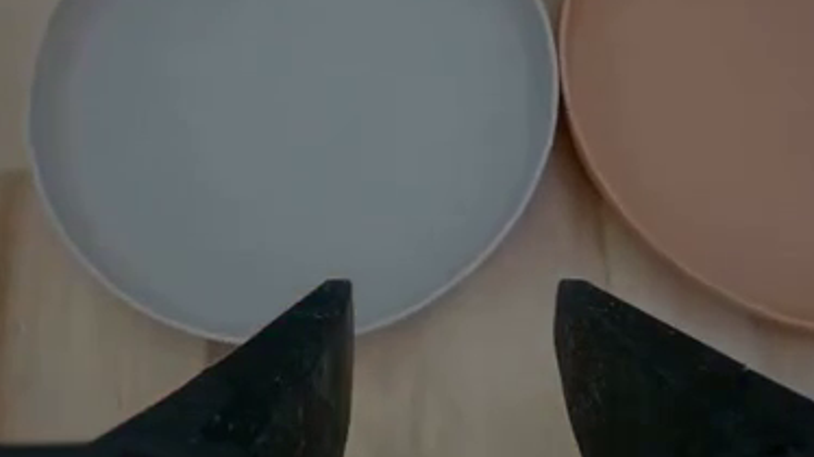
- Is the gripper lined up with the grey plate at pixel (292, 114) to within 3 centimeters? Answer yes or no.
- No.
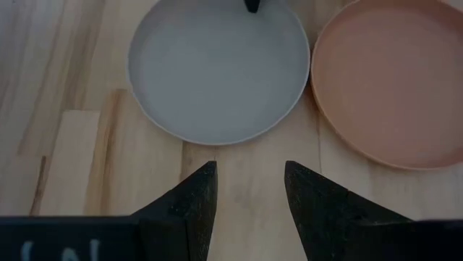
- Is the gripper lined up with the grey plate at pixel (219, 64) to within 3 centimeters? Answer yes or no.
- No.
